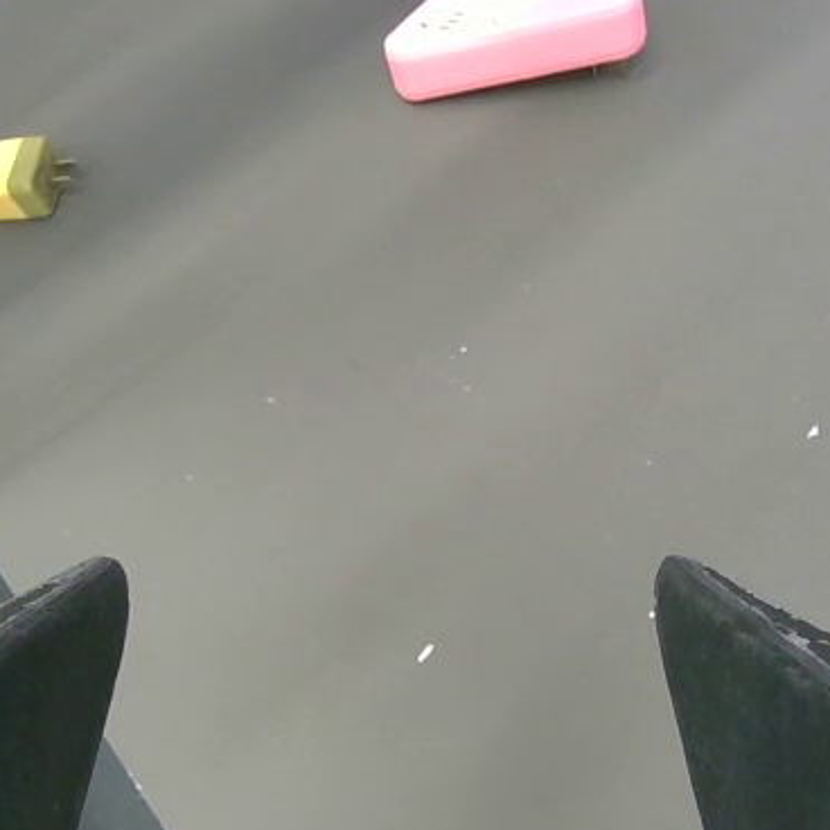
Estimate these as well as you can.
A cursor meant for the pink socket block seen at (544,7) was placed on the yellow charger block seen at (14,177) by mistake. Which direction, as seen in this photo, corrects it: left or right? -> right
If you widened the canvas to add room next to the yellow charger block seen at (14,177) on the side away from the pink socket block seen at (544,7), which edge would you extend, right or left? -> left
